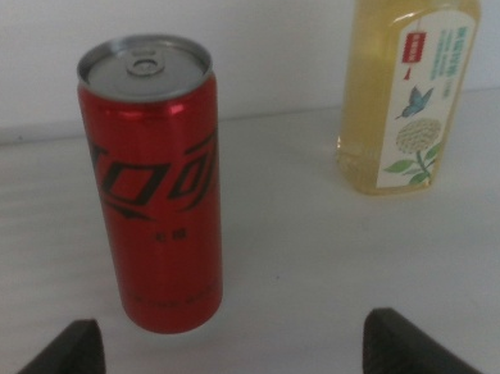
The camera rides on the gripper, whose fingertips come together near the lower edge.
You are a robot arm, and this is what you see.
> If we only count the gripper's forward direction, how far is the can @ (154, 199) from the fingertips? (in centimeters) Leave out the unit.
12
> If we only count the gripper's forward direction, how far is the yellow bottle @ (410, 87) from the fingertips? (in centimeters) Leave out the unit.
23
> How far left/right must the TCP travel to sit in line with the can @ (154, 199)? (in centimeters) Leave out the unit. Positive means right.
-3
> Left or right: which way must the jaws travel to line up with the yellow bottle @ (410, 87)?
right
> In the wrist-mounted camera's picture, how far above or below the tool's aim does the yellow bottle @ (410, 87) appear? (in centimeters) Leave out the unit. Positive means down.
-2
